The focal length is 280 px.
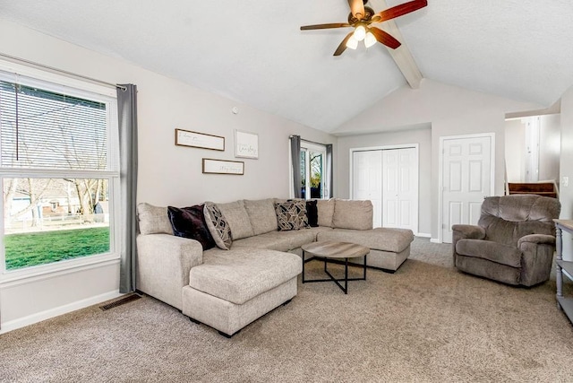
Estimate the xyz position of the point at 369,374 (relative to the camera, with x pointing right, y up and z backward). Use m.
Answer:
(0.49, -1.09, -1.68)

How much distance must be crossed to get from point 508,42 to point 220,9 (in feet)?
9.99

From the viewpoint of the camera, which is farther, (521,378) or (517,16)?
(517,16)

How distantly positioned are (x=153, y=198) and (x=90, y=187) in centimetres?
61

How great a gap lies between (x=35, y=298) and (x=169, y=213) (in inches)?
49.3

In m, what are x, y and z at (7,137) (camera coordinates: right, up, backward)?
(-2.26, 0.44, -2.28)

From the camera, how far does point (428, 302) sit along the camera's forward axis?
2.69 meters

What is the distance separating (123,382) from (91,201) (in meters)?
1.82

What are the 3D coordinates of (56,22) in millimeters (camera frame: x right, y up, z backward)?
(-1901, 1394, -2328)

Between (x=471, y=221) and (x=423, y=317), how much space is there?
364cm

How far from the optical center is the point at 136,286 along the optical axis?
2.92m

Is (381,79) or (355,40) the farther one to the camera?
(381,79)

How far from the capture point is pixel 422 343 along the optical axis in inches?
78.9

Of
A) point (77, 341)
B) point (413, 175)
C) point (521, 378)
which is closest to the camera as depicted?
point (521, 378)

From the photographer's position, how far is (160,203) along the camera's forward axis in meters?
3.28

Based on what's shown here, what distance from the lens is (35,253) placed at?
2451mm

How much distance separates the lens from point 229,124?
4172 millimetres

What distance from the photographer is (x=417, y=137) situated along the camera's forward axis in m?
6.12

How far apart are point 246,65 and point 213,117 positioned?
0.85m

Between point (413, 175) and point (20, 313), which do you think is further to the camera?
point (413, 175)

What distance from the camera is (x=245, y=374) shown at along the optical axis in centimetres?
169

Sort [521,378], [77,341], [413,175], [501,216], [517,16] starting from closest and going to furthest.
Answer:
[521,378]
[77,341]
[517,16]
[501,216]
[413,175]

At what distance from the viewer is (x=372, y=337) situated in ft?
6.82
